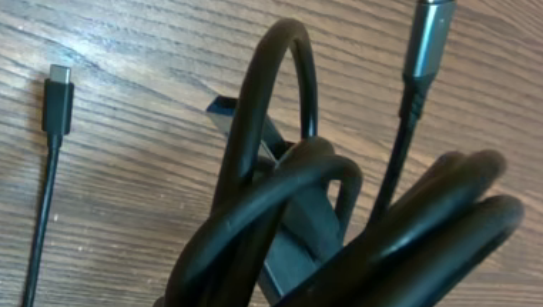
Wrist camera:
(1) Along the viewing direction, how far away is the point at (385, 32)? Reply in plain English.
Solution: The camera is separated from the point at (385, 32) by 0.315 m.
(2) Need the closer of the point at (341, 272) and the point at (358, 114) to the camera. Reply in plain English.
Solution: Checking the point at (341, 272) against the point at (358, 114), the one with less depth is the point at (341, 272).
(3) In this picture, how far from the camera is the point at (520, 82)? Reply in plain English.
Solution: Measured from the camera, the point at (520, 82) is 0.403 m away.
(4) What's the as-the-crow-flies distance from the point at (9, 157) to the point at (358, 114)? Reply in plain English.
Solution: Measured in 3D, the distance from the point at (9, 157) to the point at (358, 114) is 0.208 m.
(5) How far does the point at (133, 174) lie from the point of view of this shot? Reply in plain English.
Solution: Seen from the camera, the point at (133, 174) lies at a depth of 0.226 m.
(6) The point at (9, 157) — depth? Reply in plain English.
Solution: Along the camera's viewing axis, the point at (9, 157) is 0.193 m out.
